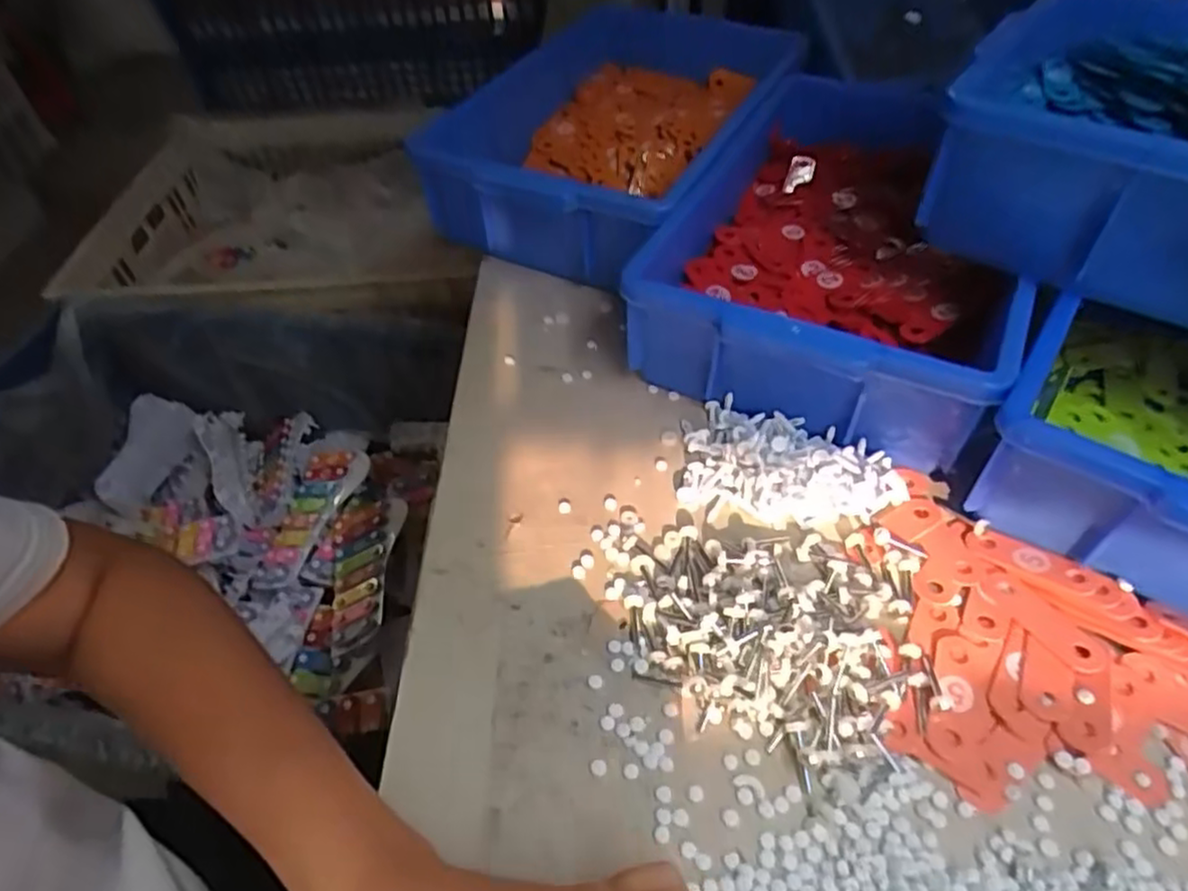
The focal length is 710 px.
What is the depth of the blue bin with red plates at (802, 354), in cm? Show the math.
Endpoints: (640, 247), (1019, 371)
Real span ≈ 30.9 cm
Apparent span = sqrt((1019 - 640)^2 + (371 - 247)^2) = 399 px
Distance from the camera = focal length * real span / apparent span = 710 * 30.9 / 399 = 55.0 cm
